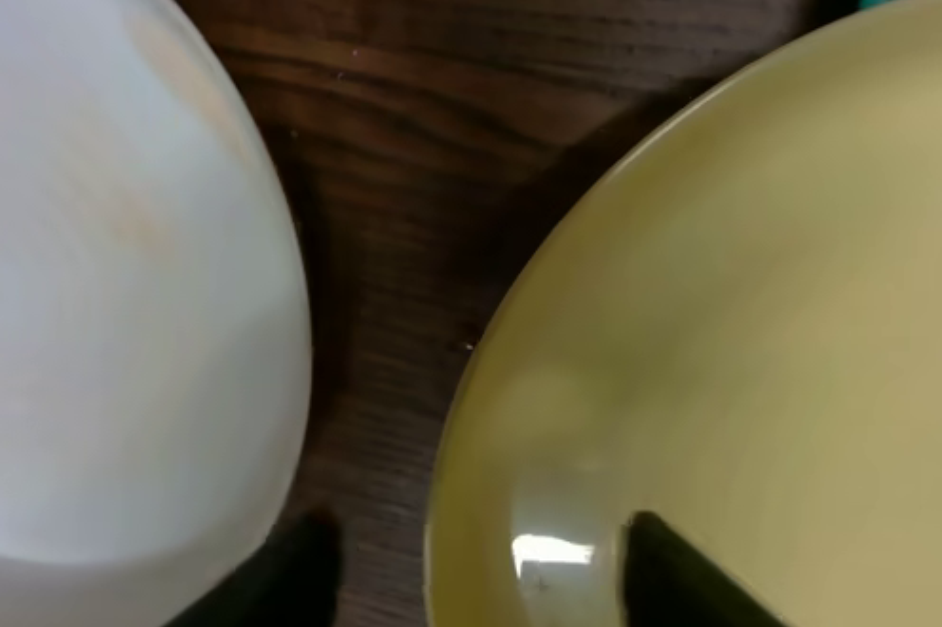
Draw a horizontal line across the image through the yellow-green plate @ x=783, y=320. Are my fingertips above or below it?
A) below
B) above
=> A
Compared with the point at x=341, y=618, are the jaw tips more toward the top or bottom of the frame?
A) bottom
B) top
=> B
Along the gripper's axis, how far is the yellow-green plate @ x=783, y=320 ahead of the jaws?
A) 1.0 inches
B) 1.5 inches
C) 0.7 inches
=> B
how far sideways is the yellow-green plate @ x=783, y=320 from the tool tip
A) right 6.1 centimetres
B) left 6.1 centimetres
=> A
